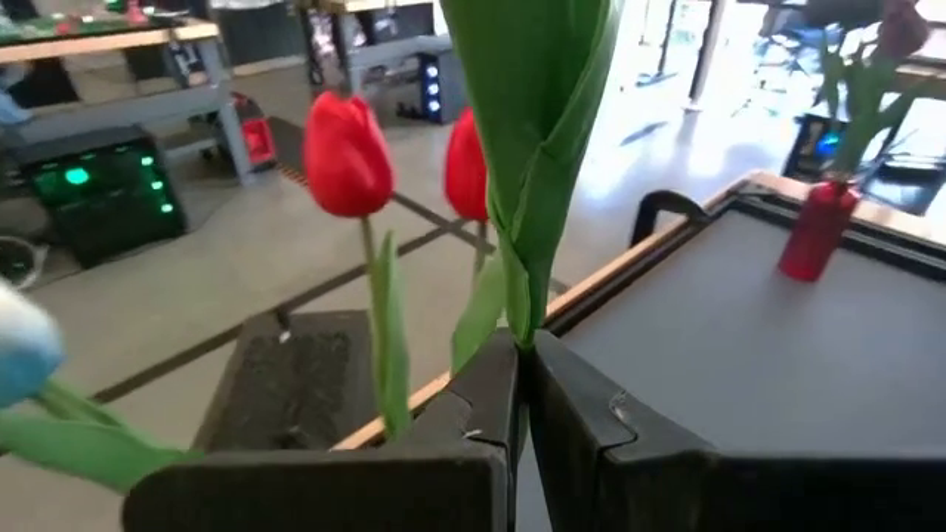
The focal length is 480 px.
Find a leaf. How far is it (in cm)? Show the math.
Position in the image: (83, 449)
Opposite edges: (81, 476), (98, 424)
Span in pixels = √((98 − 81)² + (476 − 424)²) = 55 px
Real span ≈ 1.3 cm
Depth = focal length × real span ÷ span in pixels = 480 × 1.3 ÷ 55 = 11.3 cm
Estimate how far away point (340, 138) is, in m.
0.18
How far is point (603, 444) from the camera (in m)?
0.06
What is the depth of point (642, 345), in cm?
52.2
